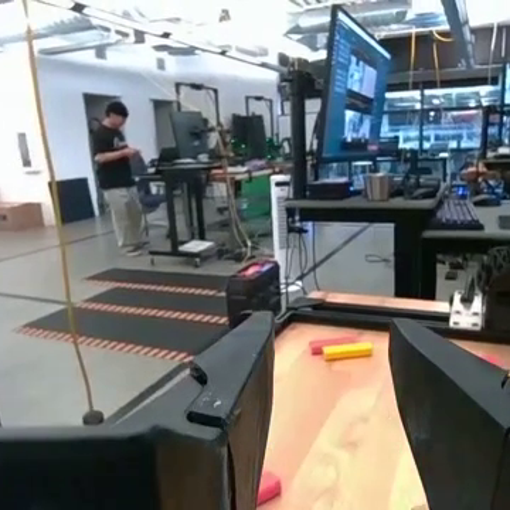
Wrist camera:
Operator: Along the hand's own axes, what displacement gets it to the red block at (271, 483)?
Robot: 4.0 cm left, 29.6 cm down and 24.1 cm forward
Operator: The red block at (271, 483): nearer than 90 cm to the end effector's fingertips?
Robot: Yes
